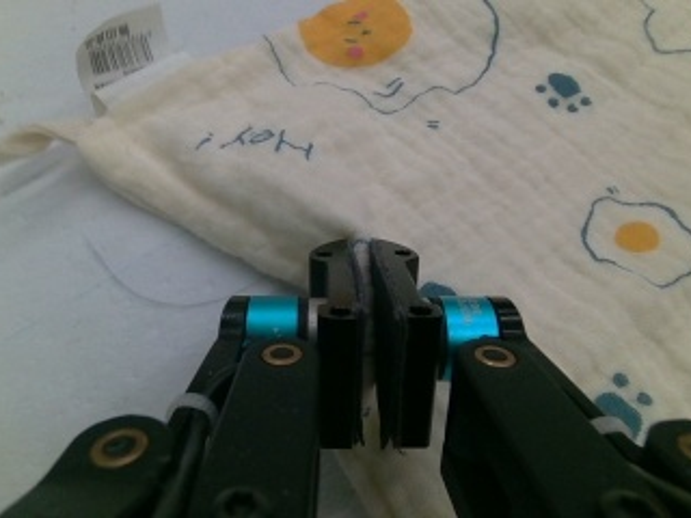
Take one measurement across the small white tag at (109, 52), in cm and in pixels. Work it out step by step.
Physical span ≈ 2.7 cm
Opposite edges: (78, 68), (163, 25)
Span in pixels = √((163 - 78)² + (68 - 25)²) = 95 px
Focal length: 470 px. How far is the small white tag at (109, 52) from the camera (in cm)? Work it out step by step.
Depth = focal length × physical span / span in pixels = 470 × 2.7 / 95 = 13.4 cm
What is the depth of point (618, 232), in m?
0.122
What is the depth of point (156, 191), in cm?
11.1
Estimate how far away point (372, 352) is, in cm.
8.9
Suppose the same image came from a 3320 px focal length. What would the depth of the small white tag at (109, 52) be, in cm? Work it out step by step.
Depth = focal length × physical span / span in pixels = 3320 × 2.7 / 95 = 94.4 cm
